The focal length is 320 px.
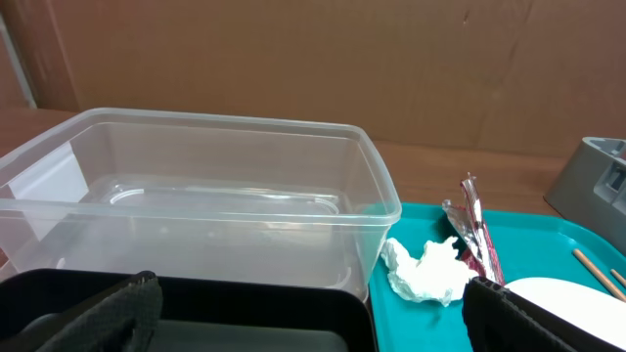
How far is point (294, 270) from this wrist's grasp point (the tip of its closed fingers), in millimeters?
168

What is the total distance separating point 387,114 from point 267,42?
9.91 inches

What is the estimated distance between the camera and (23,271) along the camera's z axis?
24.5 centimetres

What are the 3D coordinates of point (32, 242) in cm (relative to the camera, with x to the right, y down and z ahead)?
(-20.2, 4.7, 22.6)

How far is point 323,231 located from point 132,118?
269mm

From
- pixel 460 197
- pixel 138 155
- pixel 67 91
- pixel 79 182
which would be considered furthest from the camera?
pixel 67 91

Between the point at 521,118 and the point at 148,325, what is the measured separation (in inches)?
27.18

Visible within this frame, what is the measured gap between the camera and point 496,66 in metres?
0.549

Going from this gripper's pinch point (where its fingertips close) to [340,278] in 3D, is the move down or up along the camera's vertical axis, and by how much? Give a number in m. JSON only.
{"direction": "down", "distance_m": 0.049}

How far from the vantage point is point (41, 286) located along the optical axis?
0.238 metres

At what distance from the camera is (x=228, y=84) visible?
0.574 metres

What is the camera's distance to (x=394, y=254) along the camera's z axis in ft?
1.012

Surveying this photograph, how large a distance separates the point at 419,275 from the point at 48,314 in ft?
1.013

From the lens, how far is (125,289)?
0.078m

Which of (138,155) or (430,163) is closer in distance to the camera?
(138,155)

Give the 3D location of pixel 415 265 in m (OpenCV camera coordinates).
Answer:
(0.097, 0.085, 0.305)

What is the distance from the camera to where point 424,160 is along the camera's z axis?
22.36 inches

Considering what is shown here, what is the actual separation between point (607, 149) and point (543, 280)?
0.928 feet

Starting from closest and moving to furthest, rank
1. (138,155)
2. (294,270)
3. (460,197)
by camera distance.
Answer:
(294,270) → (138,155) → (460,197)

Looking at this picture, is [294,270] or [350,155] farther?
[350,155]

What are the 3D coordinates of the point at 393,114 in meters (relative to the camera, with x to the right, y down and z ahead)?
(0.150, -0.117, 0.597)

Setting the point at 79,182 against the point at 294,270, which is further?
the point at 79,182

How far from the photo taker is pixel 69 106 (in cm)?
60.0

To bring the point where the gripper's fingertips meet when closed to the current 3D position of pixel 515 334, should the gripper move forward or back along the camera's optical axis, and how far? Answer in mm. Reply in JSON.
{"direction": "back", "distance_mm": 23}

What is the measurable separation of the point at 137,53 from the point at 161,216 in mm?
460

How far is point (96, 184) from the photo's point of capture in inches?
13.84

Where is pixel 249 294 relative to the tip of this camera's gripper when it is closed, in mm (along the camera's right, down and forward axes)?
(-48, 56, 146)
